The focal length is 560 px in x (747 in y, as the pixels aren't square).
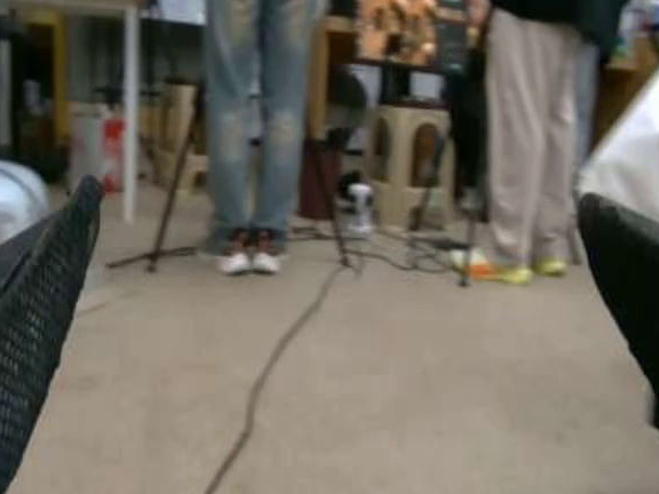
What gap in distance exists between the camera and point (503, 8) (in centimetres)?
191.3

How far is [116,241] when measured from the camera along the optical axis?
6.269 feet

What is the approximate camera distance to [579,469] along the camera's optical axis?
101.7cm

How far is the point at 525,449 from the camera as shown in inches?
41.23

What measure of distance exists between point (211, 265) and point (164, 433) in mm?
833

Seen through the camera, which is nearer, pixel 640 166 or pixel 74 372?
pixel 640 166

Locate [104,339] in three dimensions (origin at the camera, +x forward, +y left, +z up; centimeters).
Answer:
(125.7, 51.8, -15.8)

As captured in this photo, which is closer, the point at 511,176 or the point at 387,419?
the point at 387,419

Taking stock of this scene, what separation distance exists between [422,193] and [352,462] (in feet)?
5.159

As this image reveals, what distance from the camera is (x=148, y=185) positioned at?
271.1cm

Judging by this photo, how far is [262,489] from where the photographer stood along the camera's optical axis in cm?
87.5

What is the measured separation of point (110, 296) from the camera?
4.840 feet

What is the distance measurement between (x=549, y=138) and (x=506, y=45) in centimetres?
31.4

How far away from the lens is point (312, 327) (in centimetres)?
143.7

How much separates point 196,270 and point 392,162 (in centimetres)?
99.5

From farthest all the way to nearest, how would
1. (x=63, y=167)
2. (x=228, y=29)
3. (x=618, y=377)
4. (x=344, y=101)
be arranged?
(x=344, y=101) > (x=63, y=167) > (x=228, y=29) > (x=618, y=377)

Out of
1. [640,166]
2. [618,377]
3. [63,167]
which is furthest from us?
[63,167]

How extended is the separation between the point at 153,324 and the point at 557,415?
0.923 metres

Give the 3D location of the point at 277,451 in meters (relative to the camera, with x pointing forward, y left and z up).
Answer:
(0.962, 0.092, -0.262)

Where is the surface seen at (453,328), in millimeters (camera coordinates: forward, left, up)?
(1513, -326, -162)

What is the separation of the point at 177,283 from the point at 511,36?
1250mm

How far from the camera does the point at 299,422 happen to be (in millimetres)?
1048

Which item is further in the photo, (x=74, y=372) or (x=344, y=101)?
(x=344, y=101)
